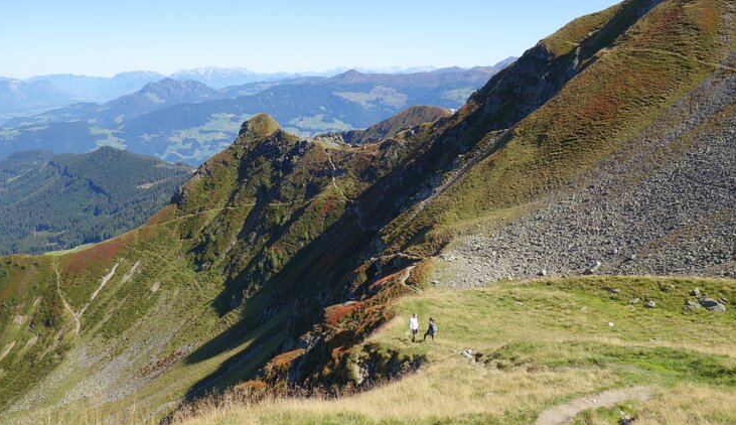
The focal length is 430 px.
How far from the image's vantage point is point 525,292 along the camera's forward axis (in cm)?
3684

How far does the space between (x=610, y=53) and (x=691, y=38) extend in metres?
11.9

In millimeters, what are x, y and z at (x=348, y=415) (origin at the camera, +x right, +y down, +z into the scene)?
(-601, 6496, 13679)

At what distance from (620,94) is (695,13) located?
2827cm

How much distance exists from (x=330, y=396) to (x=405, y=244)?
38.9 metres

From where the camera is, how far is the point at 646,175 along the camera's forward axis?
50359 mm

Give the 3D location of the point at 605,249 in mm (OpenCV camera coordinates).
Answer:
(23159, 3586, 41498)

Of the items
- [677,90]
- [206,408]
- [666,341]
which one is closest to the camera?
[206,408]

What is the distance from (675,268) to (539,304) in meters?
12.0

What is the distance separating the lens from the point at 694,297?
98.6ft

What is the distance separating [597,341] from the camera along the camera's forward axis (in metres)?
24.2

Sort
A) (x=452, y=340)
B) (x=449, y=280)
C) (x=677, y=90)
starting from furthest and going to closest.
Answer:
1. (x=677, y=90)
2. (x=449, y=280)
3. (x=452, y=340)

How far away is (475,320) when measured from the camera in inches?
1262

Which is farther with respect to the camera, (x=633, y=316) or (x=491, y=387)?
(x=633, y=316)

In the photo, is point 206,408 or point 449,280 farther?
point 449,280

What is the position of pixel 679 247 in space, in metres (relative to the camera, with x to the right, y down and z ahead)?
(27.44, 3.07, 37.55)

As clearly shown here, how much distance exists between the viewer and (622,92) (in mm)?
67109

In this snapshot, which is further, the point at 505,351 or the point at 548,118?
the point at 548,118

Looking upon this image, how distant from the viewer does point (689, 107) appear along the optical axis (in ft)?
192

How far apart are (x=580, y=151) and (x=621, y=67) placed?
23872 millimetres

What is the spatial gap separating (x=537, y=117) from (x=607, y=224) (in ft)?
110

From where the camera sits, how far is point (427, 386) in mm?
20288

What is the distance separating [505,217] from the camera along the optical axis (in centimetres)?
5428
